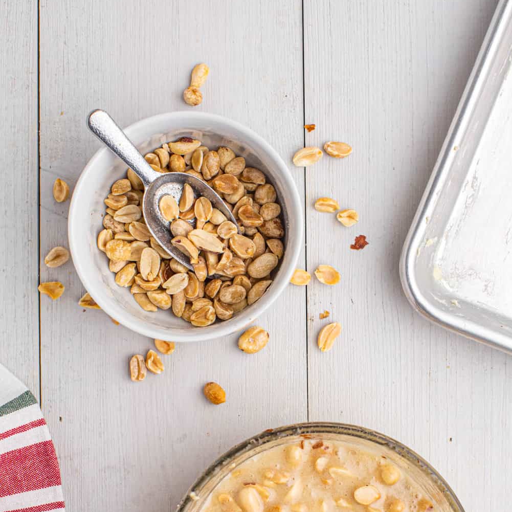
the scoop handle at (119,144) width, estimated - 1.1 cm.
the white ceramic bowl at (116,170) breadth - 12.4 cm.
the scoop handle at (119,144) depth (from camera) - 54.9 cm.
